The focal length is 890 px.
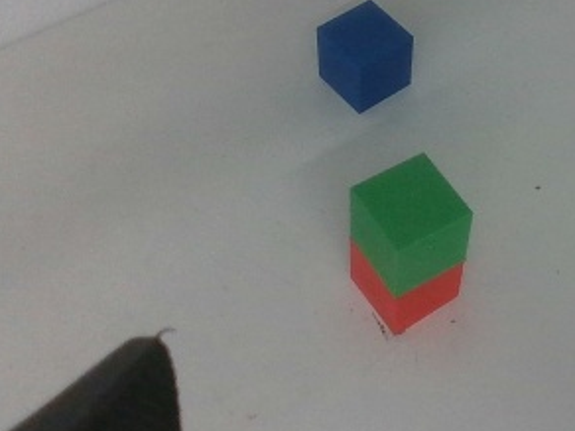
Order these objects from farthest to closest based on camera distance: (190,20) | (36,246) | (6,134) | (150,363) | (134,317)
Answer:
(190,20) > (6,134) > (36,246) > (134,317) > (150,363)

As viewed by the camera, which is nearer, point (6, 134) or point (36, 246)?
point (36, 246)

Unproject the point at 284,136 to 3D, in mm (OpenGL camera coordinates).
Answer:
(-2, 57, -645)

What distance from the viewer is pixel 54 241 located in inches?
24.33

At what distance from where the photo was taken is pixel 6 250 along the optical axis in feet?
2.029

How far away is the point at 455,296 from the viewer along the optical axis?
0.552 meters

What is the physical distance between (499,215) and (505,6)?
201 mm

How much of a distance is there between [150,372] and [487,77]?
0.579 metres

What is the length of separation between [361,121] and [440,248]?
0.179 meters

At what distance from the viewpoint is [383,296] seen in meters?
0.532

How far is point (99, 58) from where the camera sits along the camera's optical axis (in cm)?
70.9

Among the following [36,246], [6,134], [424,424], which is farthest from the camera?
[6,134]

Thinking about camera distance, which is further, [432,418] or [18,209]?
[18,209]

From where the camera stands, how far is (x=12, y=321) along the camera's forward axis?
589 mm

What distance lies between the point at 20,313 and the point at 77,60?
21.5 cm

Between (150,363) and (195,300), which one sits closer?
(150,363)

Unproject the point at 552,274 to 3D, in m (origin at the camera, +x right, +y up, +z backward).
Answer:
(0.169, -0.039, -0.557)

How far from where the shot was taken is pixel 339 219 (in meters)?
0.600

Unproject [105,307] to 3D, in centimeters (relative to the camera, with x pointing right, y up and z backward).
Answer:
(-11.1, -5.7, -58.6)

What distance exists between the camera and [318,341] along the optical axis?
1.815 feet

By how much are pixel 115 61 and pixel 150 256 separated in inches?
7.14

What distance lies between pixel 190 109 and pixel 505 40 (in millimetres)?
245

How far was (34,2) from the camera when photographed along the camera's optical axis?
704 mm
